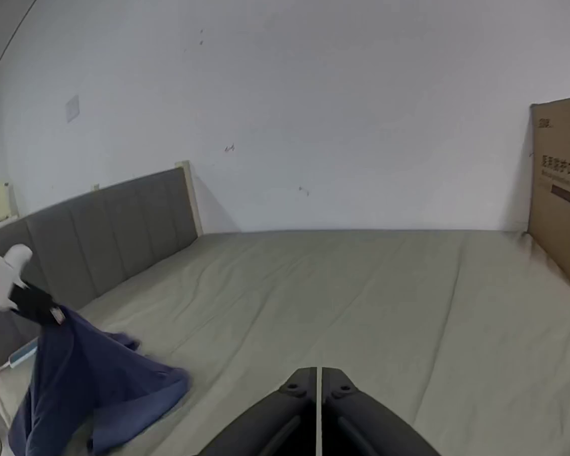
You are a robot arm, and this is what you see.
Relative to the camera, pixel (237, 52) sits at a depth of 1108mm.
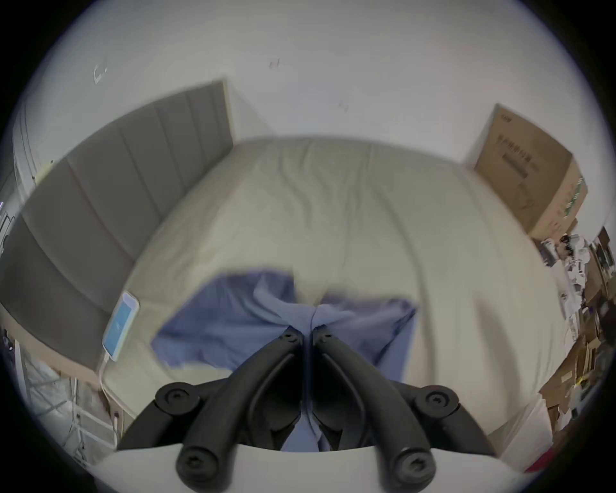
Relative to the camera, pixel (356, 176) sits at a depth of 592mm.
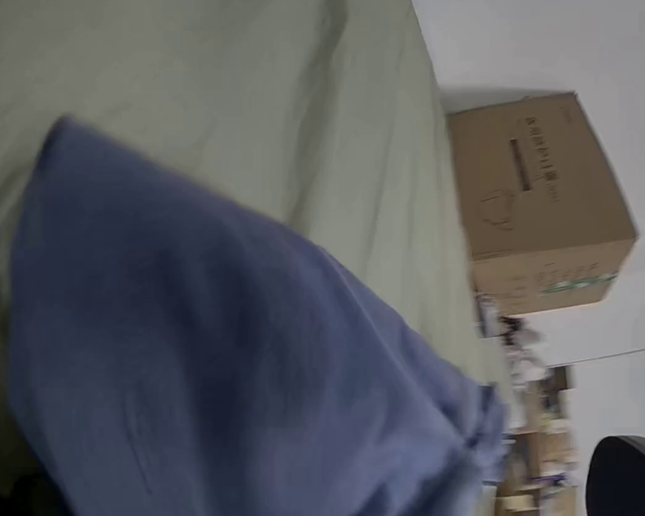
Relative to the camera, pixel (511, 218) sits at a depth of 861mm.
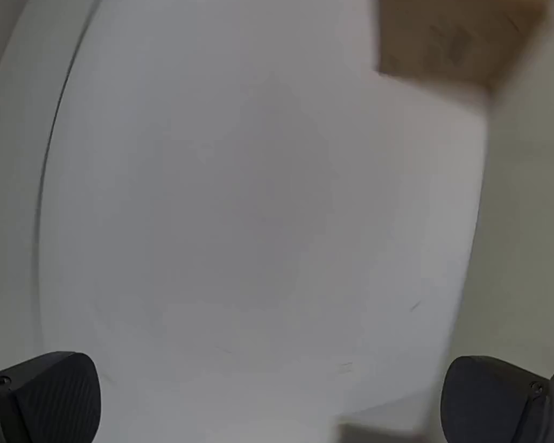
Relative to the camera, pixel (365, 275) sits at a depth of 1151mm.
